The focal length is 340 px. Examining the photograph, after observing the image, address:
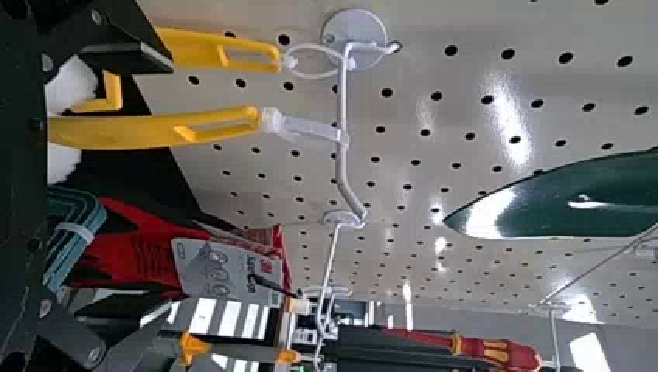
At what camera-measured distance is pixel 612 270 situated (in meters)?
0.346

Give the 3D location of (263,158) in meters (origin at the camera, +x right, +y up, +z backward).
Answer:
(-0.050, 0.020, -0.255)

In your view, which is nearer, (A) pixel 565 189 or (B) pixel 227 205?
(A) pixel 565 189

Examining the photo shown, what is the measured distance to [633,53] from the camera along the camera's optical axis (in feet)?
0.542

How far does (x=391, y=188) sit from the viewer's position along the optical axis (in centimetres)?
26.8

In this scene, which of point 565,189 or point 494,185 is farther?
point 494,185

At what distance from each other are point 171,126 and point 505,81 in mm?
170

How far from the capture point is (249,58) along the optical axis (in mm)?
178

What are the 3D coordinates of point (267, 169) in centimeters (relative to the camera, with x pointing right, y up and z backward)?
(-4.9, 1.2, -26.5)

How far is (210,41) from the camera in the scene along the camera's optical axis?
16.5cm

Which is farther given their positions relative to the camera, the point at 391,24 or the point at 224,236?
the point at 224,236

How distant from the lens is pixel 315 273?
1.377 feet

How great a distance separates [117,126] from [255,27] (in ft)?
0.286

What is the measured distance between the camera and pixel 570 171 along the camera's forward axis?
0.341 ft

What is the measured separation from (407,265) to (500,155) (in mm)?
191

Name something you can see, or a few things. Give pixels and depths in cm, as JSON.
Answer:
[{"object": "pegboard", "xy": [463, 115], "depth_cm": 20.5}, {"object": "trowel", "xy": [559, 191], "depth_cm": 11.3}, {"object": "hook", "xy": [342, 115], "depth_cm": 14.1}]

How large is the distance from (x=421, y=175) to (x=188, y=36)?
17.8 cm

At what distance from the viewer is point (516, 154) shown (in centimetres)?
22.6
